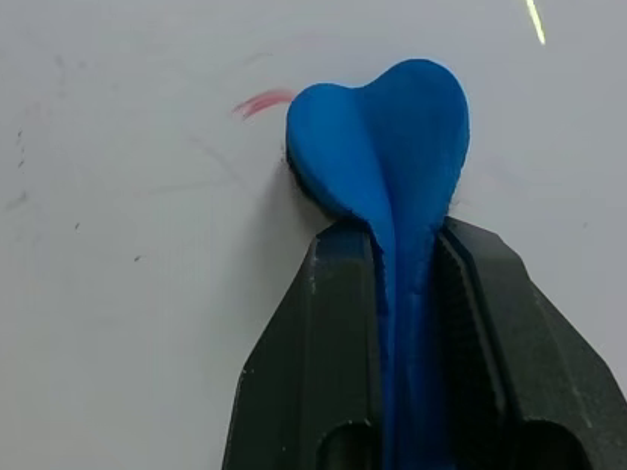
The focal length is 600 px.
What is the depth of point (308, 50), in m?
0.122
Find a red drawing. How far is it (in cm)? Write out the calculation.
Location: (260, 103)
Opposite edges: (235, 113), (296, 90)
Size in the image = √((296 − 235)² + (113 − 90)²) = 65 px
Physical size ≈ 1.3 cm
Depth = focal length × physical size ÷ size in the image = 600 × 1.3 ÷ 65 = 12.0 cm
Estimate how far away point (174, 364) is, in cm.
11.2
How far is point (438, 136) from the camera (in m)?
0.099
